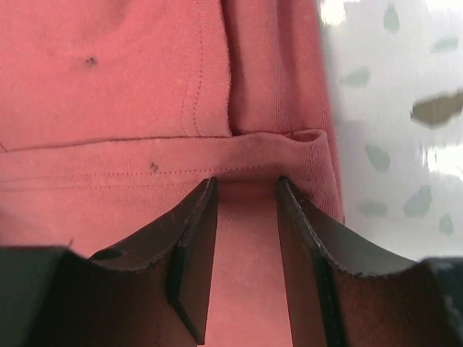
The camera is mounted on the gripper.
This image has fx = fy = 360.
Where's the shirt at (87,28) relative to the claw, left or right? Left.
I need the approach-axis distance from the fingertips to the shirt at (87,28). Roughly 0.056 m.
